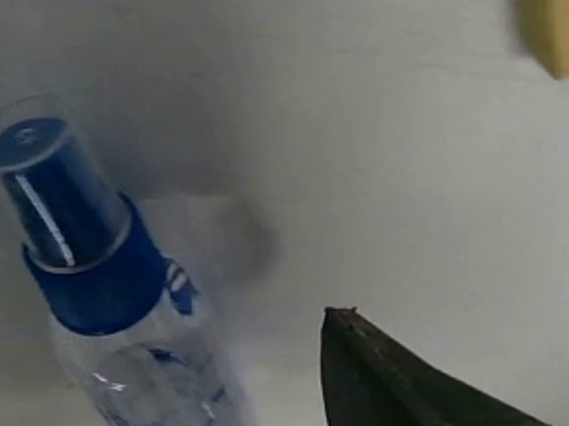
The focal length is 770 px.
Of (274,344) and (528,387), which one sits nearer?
(274,344)

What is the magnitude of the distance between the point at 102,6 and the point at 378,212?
79mm

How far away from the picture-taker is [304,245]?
0.173m

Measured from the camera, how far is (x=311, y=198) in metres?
0.164

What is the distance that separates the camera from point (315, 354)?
205 millimetres

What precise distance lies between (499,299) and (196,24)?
0.395ft

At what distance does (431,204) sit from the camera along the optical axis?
0.176m

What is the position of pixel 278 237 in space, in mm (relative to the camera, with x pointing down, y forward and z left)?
(5, 169, 2)

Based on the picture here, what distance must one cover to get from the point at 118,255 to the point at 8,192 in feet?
0.070

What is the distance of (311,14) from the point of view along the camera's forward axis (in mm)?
133

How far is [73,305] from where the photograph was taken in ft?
0.433

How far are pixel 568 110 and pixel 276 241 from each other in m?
0.065

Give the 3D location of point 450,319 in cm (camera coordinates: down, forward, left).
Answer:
(2.8, 21.0, -4.3)

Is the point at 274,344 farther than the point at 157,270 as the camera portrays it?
Yes

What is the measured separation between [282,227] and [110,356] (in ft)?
0.158

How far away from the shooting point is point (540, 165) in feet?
0.580

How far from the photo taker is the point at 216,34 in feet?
0.426

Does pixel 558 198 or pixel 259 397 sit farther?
pixel 259 397

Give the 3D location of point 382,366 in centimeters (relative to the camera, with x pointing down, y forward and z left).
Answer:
(2.2, 11.0, -1.3)

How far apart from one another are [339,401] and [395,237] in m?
0.058

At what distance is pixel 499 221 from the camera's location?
186 millimetres

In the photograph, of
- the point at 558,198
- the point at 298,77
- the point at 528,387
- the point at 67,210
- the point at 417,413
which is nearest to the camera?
the point at 417,413

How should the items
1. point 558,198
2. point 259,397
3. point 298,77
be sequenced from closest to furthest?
point 298,77, point 558,198, point 259,397
